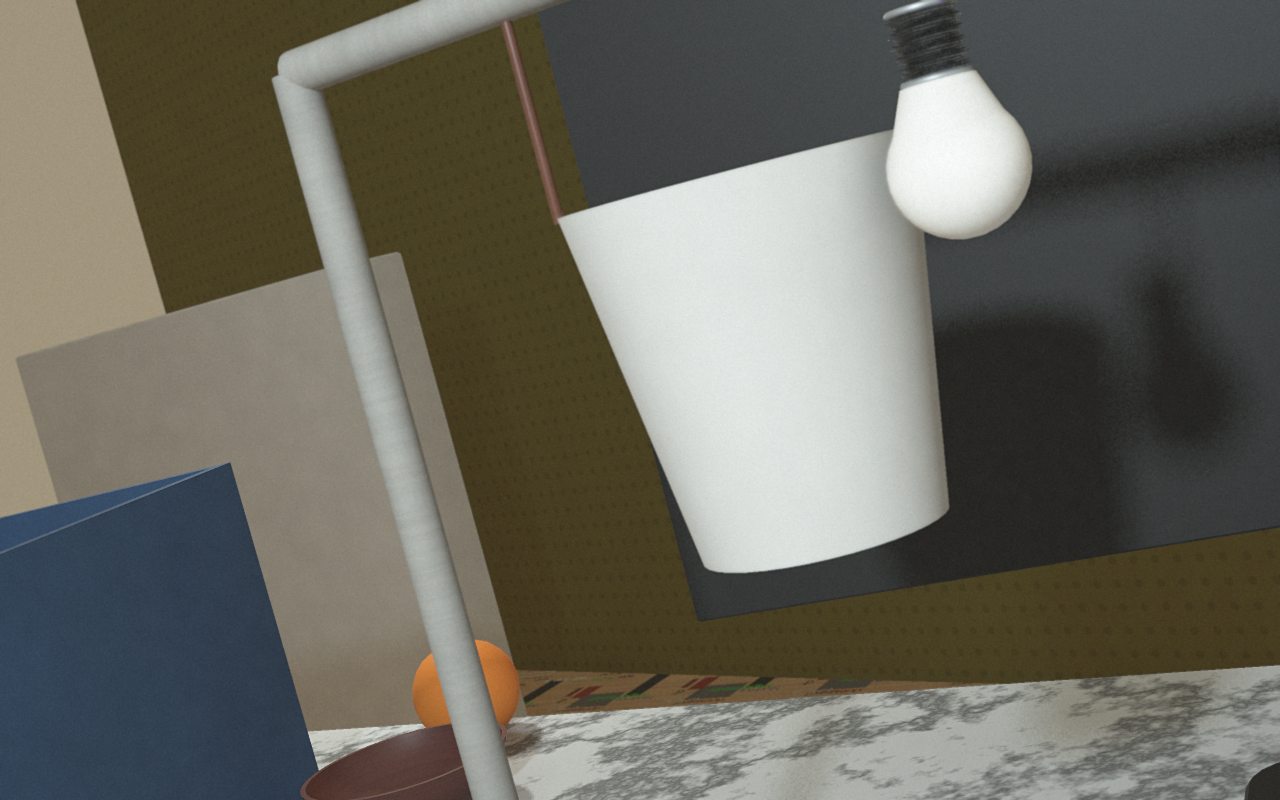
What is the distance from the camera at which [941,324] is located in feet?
2.19

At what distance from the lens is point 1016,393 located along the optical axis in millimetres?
662

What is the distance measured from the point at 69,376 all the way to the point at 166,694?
2376 mm

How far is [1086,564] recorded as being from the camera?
131.43 inches

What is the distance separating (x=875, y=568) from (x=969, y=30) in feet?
0.69

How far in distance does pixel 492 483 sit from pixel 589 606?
441 mm

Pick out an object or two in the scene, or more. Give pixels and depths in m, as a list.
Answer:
- bulb (950, 132): 0.373 m

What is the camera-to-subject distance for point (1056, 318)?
0.65 metres

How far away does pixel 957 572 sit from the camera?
68.3cm

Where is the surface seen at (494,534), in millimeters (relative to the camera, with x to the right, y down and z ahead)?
(-393, 363, 4728)

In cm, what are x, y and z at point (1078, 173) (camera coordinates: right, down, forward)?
(16.0, -8.3, 63.9)

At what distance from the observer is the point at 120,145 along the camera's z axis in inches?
224.29

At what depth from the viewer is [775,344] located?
15.66 inches

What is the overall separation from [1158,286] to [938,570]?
0.14m

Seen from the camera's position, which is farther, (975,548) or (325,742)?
(325,742)

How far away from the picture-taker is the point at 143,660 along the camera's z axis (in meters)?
0.95

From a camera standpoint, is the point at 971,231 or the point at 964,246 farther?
the point at 964,246
